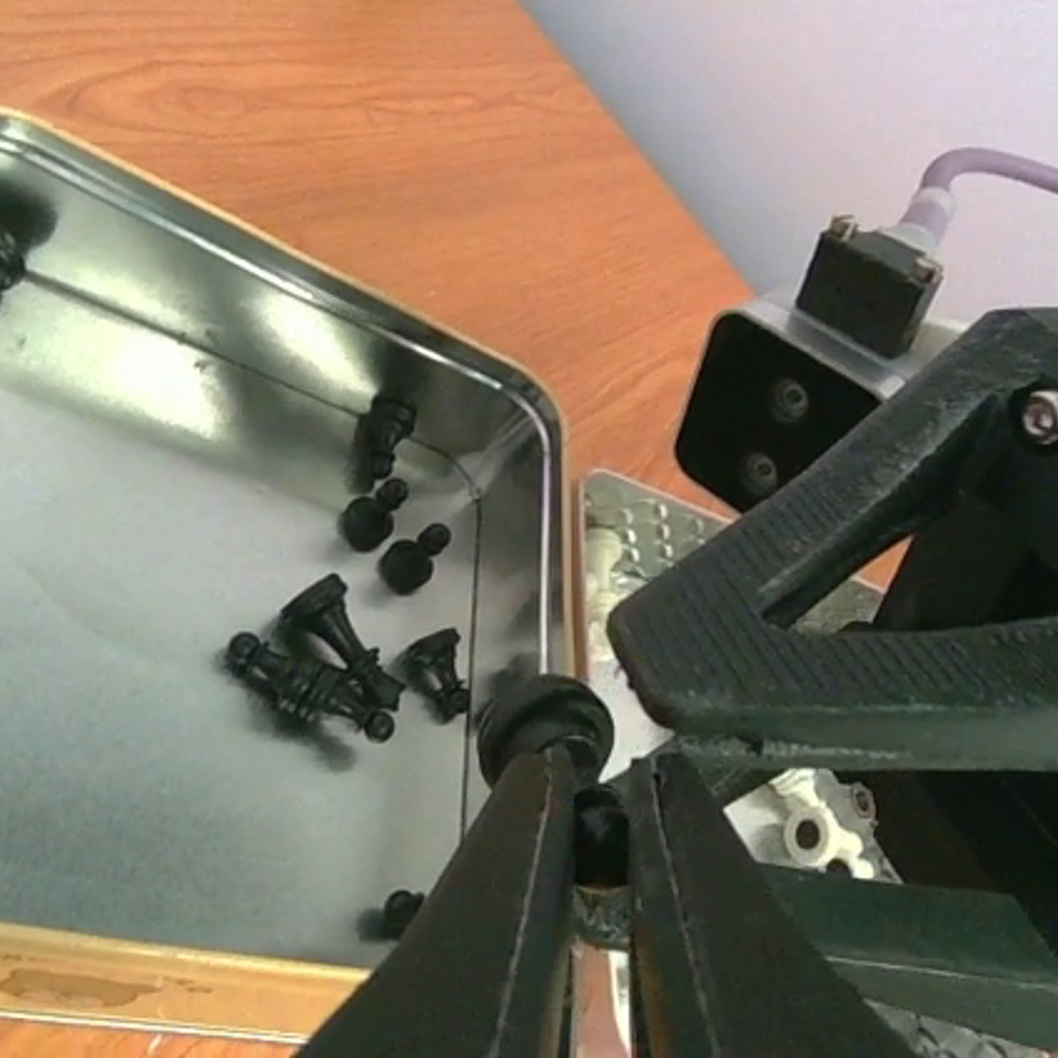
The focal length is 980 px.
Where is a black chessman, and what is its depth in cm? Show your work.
Position in the image: (407, 560)
Opposite edges: (387, 584), (443, 528)
Span in pixels = sqrt((443 - 387)**2 + (584 - 528)**2) = 79 px
Actual span ~ 2.4 cm
Depth = focal length * actual span / span in pixels = 980 * 2.4 / 79 = 29.8 cm
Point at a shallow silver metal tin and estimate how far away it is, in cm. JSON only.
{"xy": [81, 482], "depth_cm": 25.5}
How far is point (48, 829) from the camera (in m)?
0.207
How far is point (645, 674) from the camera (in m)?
0.095
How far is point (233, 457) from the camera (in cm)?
28.9
